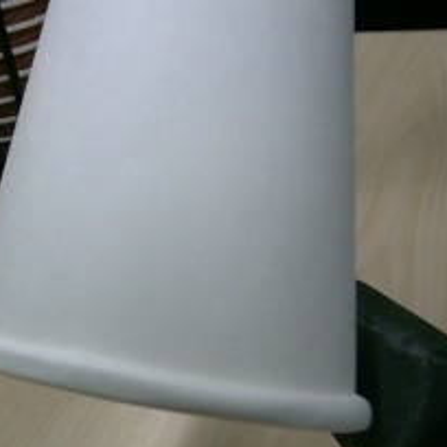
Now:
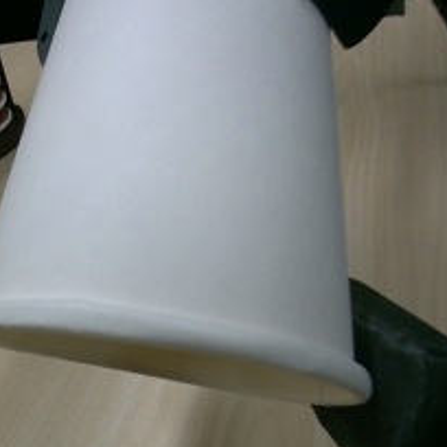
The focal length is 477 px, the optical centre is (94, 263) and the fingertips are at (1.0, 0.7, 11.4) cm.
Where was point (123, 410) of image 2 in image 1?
[165, 417]
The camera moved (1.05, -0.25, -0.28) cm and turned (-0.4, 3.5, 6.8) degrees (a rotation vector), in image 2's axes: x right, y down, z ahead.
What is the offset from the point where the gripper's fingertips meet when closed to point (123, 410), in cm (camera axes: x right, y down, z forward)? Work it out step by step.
Same point in image 1: (165, 417)
Lens distortion: small
Without the rotation = (165, 417) rotated by (0.4, -3.5, -6.8) degrees = (153, 404)
Disparity in x = 153 - 123 = 30 px
Pixels from centre = 153 - 94 = 59 px
Depth = (focal length * move right - pixels from centre * move ahead) / disparity = (477 * 1.05 - 59 * (-0.28)) / 30 = (500.85 - (-16.52)) / 30 = 517.37 / 30 = 17.2 cm
Right of the camera = (x - centre x) * depth / focal length = (123 - 94) * 17.2 / 477 = 1.0 cm
Down from the camera = (y - centre y) * depth / focal length = (410 - 263) * 17.2 / 477 = 5.3 cm
From the fingertips = (right, down, depth) - fingertips = (1.0, 5.3, 17.2) - (1.0, 0.7, 11.4) = (0.0, 4.6, 5.8) cm
Between the fingers? no
